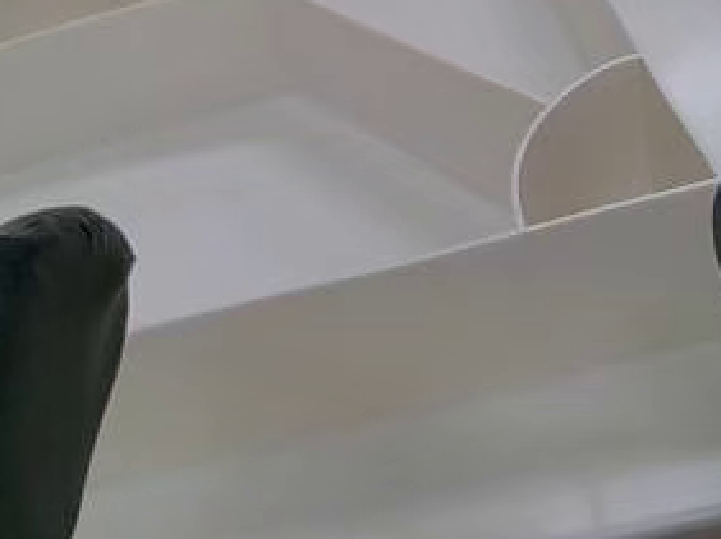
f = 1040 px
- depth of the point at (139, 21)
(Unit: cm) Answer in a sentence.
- The point at (139, 21) has a depth from the camera of 19.9 centimeters.
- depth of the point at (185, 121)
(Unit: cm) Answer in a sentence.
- The point at (185, 121) has a depth from the camera of 20.6 centimeters.
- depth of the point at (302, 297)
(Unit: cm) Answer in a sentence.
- The point at (302, 297) has a depth from the camera of 12.7 centimeters.
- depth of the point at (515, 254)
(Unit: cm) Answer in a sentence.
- The point at (515, 254) has a depth from the camera of 12.4 centimeters.
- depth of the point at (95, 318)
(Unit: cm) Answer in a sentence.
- The point at (95, 318) has a depth from the camera of 9.3 centimeters.
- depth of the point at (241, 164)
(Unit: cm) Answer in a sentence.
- The point at (241, 164) has a depth from the camera of 19.8 centimeters.
